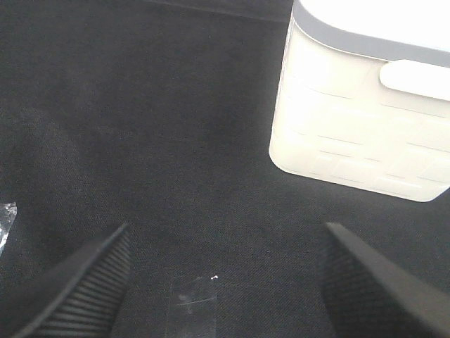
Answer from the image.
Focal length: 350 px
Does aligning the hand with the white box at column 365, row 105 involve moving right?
yep
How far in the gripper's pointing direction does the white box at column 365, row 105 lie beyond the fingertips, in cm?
22 centimetres
